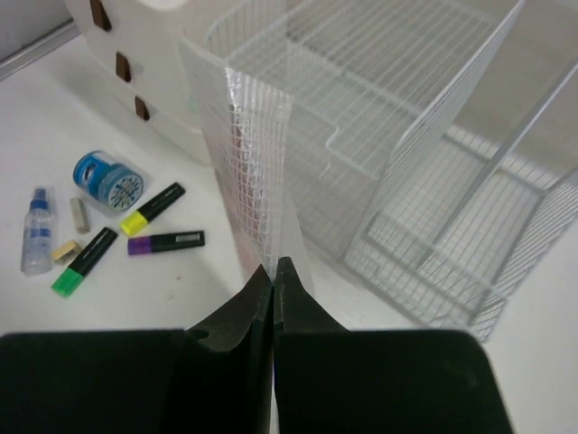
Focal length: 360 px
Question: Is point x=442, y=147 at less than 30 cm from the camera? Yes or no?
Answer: No

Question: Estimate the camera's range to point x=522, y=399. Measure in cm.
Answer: 42.3 cm

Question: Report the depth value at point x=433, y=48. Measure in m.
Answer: 0.522 m

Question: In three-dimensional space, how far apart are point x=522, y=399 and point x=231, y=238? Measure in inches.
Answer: 16.5 in

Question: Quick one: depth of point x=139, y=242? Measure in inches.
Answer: 19.3 in

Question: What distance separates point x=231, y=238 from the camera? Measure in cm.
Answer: 51.3 cm

